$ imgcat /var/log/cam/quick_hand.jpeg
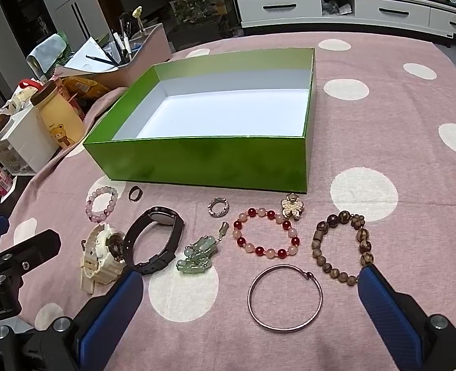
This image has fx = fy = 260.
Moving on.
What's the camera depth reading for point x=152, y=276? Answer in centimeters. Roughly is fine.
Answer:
24
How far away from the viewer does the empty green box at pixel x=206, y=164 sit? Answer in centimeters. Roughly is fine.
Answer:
26
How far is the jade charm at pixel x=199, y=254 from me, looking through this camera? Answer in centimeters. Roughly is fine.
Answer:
23
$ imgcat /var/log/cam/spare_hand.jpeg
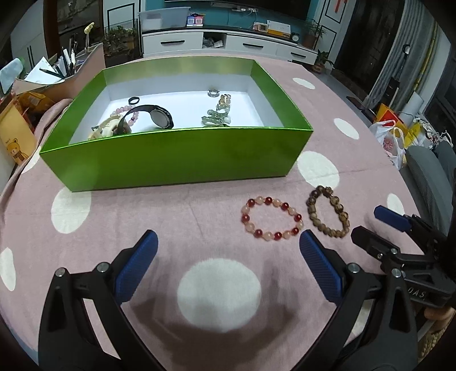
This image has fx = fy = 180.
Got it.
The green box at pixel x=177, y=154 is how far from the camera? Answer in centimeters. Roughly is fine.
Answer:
14
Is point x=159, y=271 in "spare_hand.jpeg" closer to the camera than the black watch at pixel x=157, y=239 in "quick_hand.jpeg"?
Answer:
yes
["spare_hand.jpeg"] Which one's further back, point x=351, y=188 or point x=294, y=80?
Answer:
point x=294, y=80
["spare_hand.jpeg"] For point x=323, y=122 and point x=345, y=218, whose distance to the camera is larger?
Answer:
point x=323, y=122
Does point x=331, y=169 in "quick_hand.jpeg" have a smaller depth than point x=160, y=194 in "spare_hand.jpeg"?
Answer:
no
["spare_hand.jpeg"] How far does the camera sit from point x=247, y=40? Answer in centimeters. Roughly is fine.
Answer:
136
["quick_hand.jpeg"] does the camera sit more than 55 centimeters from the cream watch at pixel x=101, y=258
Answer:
no
